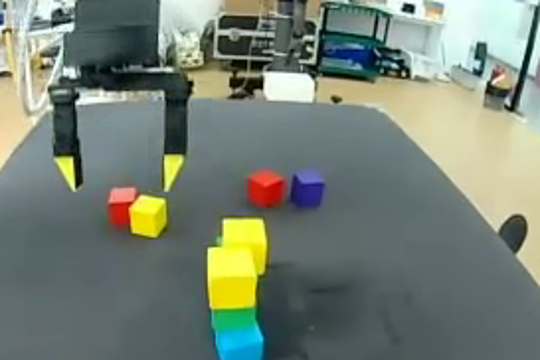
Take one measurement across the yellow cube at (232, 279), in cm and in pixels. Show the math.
True size ~ 4.0 cm
Opposite edges: (232, 248), (232, 307)
Size in the image = 307 - 248 = 59 px
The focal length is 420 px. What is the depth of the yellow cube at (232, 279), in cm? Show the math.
Depth = focal length * true size / size in the image = 420 * 4.0 / 59 = 28.5 cm
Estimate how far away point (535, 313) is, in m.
0.385
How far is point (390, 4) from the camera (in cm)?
400.5
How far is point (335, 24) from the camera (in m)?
4.031
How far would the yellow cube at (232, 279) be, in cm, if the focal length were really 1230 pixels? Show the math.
Depth = focal length * true size / size in the image = 1230 * 4.0 / 59 = 83.4 cm
